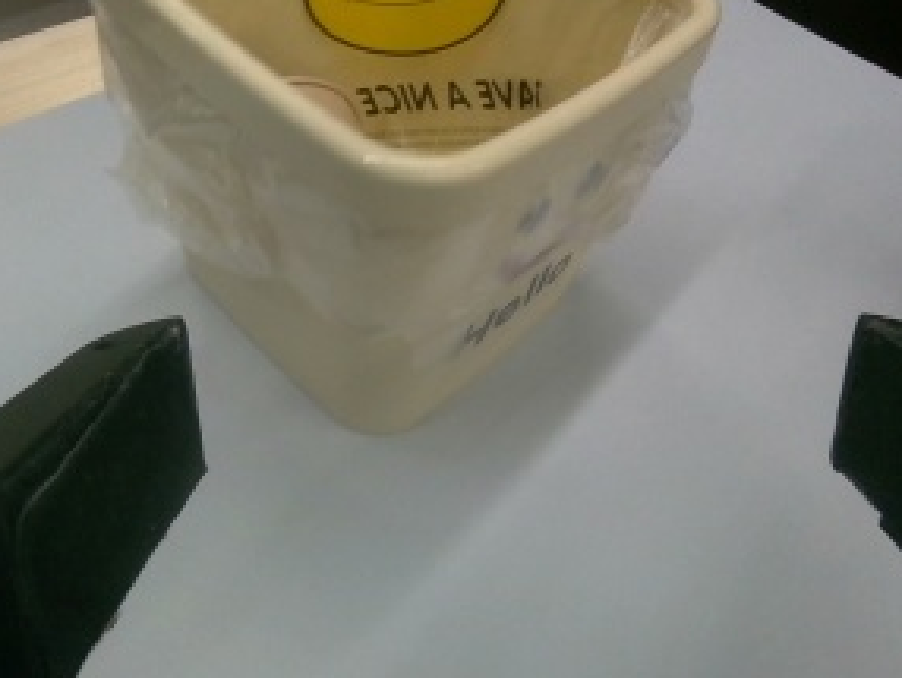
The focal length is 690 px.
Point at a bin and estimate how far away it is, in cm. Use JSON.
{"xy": [411, 222], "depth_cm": 16.1}
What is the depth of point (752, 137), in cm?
43.0
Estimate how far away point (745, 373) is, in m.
0.317
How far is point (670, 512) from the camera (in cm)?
27.0
